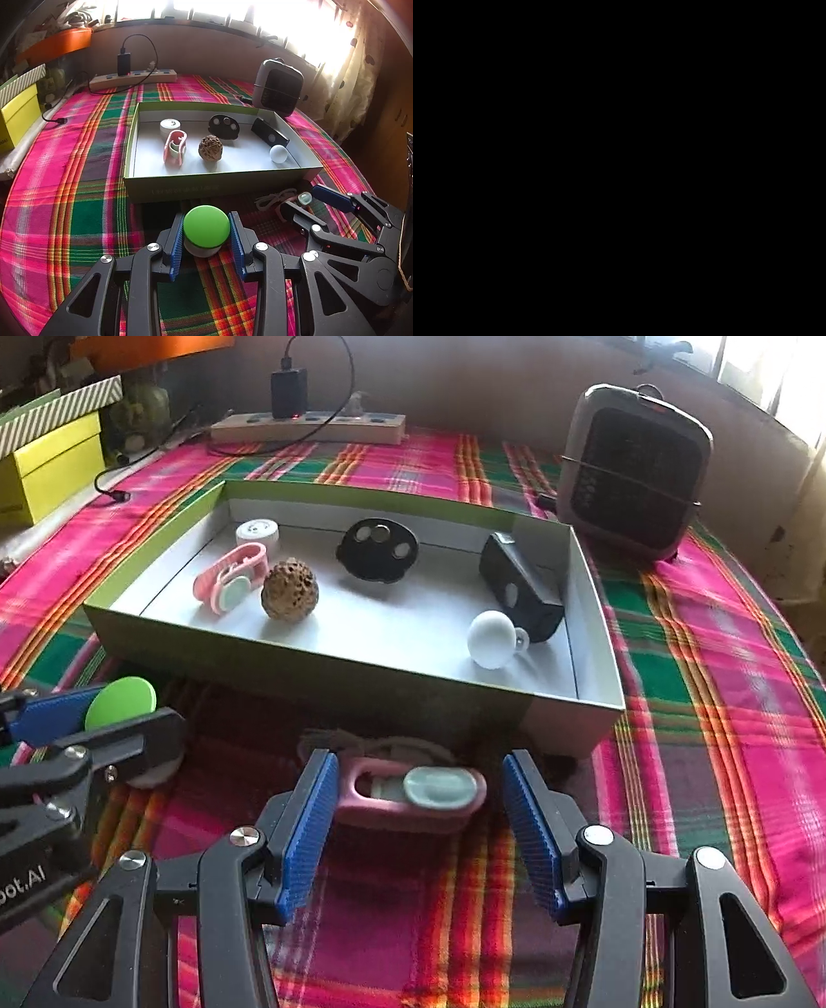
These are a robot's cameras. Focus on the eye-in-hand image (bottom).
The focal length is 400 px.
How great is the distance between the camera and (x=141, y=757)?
0.100 metres

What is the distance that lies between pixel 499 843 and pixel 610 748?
0.233ft

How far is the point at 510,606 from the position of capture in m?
0.203

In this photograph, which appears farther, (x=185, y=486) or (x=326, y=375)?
(x=326, y=375)

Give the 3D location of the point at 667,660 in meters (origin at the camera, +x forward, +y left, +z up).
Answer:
(0.207, -0.155, 0.006)

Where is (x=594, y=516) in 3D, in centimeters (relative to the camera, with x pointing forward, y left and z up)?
(27.7, -14.5, 12.4)

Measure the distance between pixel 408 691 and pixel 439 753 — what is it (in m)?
0.025

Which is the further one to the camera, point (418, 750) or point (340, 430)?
point (340, 430)

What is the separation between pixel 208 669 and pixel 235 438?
1.380 ft

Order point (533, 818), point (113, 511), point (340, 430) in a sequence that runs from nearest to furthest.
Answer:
point (533, 818)
point (113, 511)
point (340, 430)

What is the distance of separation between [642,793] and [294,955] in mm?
150

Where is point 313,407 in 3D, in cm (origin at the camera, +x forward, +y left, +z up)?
(51.9, 16.0, 42.1)

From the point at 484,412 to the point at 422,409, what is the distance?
0.094 m

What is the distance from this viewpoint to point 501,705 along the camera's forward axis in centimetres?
13.6

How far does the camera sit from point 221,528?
0.250m

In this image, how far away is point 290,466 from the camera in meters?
0.349

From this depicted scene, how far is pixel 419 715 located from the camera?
14.6 centimetres

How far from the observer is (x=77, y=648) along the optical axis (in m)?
0.169

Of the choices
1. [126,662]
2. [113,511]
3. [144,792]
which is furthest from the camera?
[113,511]

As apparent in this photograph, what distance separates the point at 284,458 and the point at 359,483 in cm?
11.8

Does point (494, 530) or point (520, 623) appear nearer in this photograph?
point (520, 623)

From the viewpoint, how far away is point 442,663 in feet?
0.608

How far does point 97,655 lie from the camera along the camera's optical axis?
168mm
